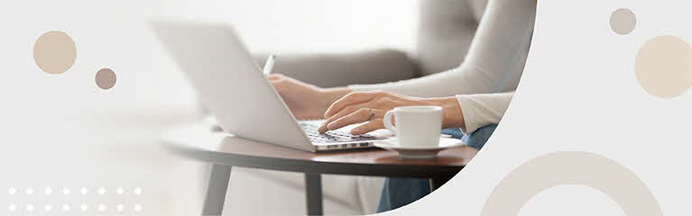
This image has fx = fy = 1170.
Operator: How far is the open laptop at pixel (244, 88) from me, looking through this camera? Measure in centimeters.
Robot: The depth is 188.0 centimeters.
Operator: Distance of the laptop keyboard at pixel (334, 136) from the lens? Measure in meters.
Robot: Approximately 2.021 meters.
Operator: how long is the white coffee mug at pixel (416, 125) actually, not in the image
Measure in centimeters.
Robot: Roughly 9.0 centimeters at its longest.
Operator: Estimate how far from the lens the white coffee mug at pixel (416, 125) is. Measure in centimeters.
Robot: That's 179.7 centimeters.
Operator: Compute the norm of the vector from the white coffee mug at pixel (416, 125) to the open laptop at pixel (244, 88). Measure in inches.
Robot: They're about 11.4 inches apart.
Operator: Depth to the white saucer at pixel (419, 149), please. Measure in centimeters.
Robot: Estimated at 178.2 centimeters.
